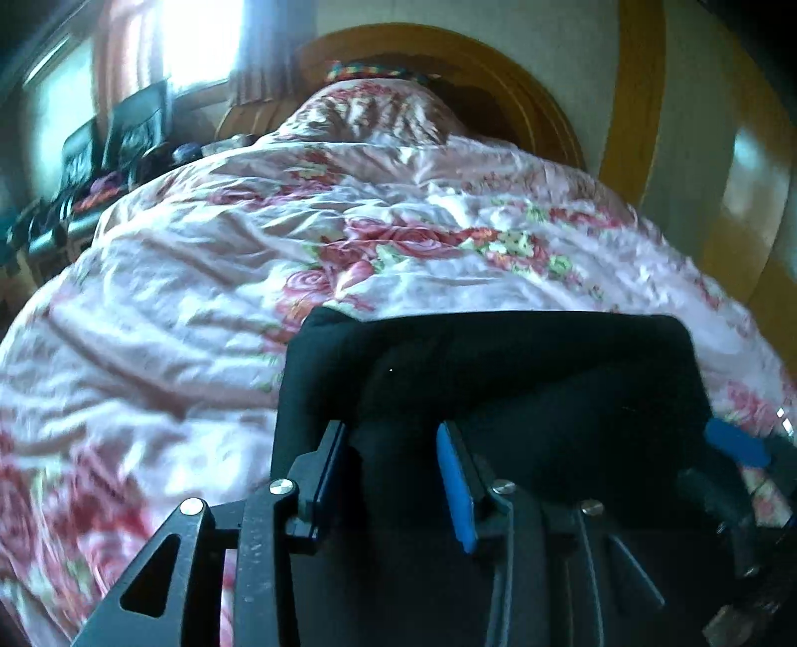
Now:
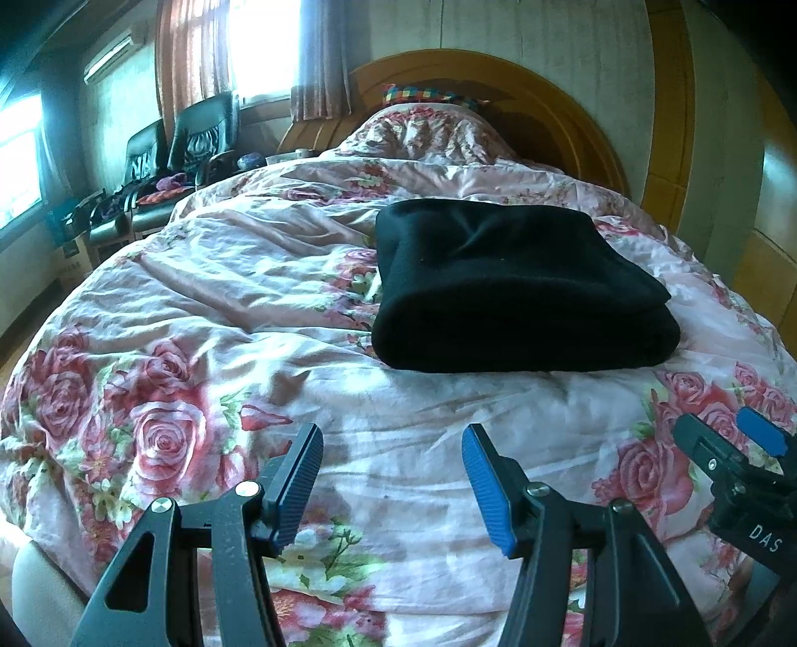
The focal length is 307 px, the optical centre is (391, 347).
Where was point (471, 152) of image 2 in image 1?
[422, 129]
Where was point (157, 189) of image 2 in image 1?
[91, 193]
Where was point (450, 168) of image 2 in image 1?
[403, 150]
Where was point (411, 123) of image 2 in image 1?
[357, 101]
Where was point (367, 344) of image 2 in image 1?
hidden
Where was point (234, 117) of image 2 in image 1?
[169, 106]
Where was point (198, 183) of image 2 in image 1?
[131, 182]
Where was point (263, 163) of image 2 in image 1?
[199, 153]
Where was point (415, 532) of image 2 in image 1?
out of view
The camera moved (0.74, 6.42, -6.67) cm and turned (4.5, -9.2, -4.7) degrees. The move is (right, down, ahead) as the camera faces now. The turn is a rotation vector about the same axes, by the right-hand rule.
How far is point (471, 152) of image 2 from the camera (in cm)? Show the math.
Match in image 1: (422, 129)
Lens distortion: too large to triangulate
Depth ≈ 104.8 cm
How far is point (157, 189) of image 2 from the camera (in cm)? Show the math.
Match in image 1: (91, 193)
Lens distortion: too large to triangulate
Depth ≈ 126.6 cm
